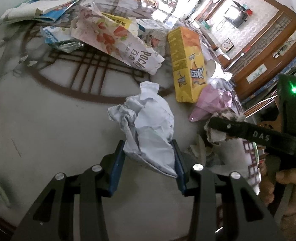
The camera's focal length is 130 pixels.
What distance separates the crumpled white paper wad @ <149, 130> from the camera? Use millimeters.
around 101 millimeters
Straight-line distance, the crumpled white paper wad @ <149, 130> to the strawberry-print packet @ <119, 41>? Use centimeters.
around 13.8 centimeters
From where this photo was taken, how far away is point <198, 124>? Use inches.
around 8.7 inches
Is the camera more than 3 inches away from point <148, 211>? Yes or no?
yes
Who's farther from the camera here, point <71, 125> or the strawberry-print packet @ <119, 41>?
the strawberry-print packet @ <119, 41>
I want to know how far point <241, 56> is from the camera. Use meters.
around 1.793 meters
